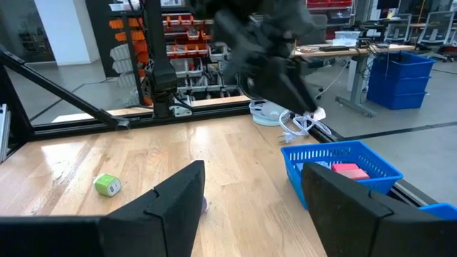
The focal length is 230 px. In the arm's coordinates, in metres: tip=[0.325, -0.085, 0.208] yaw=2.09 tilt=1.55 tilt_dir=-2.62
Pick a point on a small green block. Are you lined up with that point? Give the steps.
Small green block: at (107, 186)
Where the gripper would land, going straight down: below the image
Offset right in the image ≈ -0.228 m
Offset up in the image ≈ 0.233 m
Image right, in the arm's axes = (cos(yaw), sin(yaw)) = (cos(2.09), sin(2.09)) = (-0.496, 0.868)
Image up, in the arm's axes = (-sin(yaw), cos(yaw)) = (-0.868, -0.496)
Move = offset right · image right + offset up · image up = -0.228 · (-0.496, 0.868) + 0.233 · (-0.868, -0.496) = (-0.089, -0.313) m
New position = tip + move = (0.325, -0.085) + (-0.089, -0.313) = (0.236, -0.398) m
Length of the move = √((-0.089)² + (-0.313)²) = 0.325 m
Lined up (within 0.02 m)? 0.325 ≥ 0.02, so no
